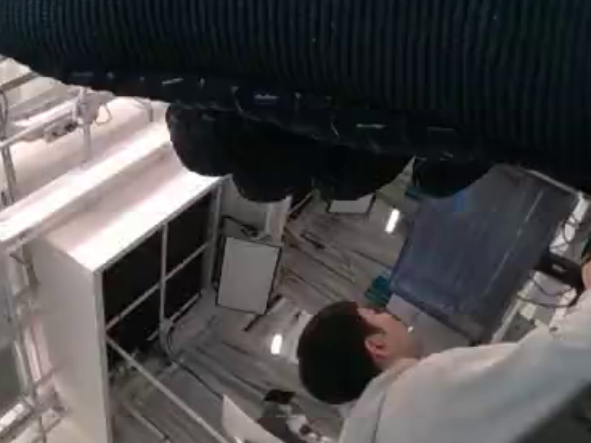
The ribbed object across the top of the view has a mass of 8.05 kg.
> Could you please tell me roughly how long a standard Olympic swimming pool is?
50 metres
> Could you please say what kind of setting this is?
It looks like an indoor workspace with a shiny, streaky grey floor.
> How far is the point at pixel (x=434, y=23) from me, looking through this camera? Say it as you would aloud.
Sixty-five millimetres.
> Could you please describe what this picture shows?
It is a tilted view of an indoor space with a dark-haired person in a light top near the bottom, pale framed structures on the left, and a dark ribbed object across the top.
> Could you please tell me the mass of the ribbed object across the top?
8.05 kg
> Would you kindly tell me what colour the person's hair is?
The person's hair is black or very dark brown.
